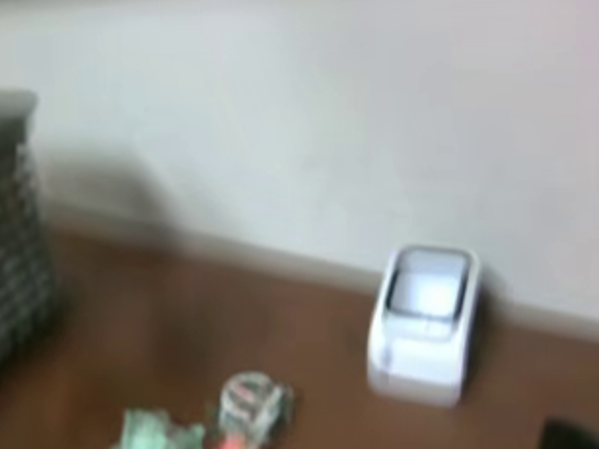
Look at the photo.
In camera coordinates, the point at (218, 331) has a depth of 73.7 cm.
Seen from the camera, the point at (224, 53) lies at a depth of 73.5 cm.
From the point at (142, 224) to the point at (417, 39) it is 53.0 cm.
The point at (265, 203) is at a depth of 82.4 cm.
